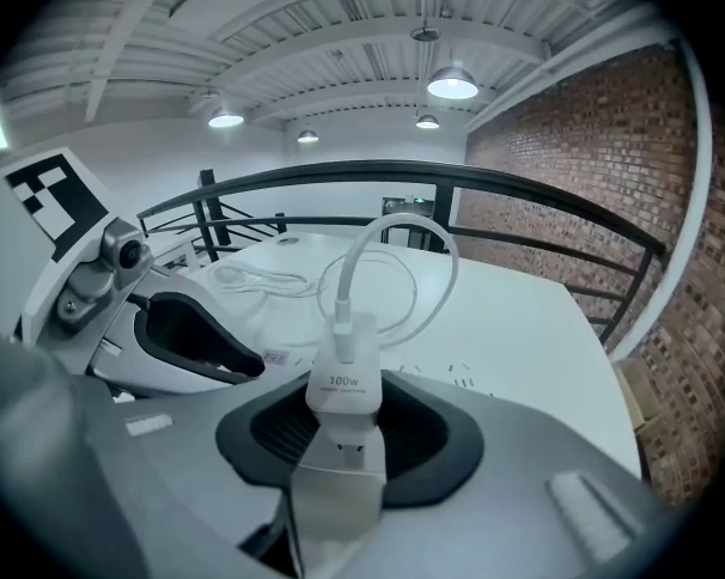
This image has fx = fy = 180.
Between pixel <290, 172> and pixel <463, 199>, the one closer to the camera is pixel <290, 172>.
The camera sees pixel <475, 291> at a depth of 27.4 centimetres.
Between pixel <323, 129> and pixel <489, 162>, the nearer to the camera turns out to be pixel <489, 162>.
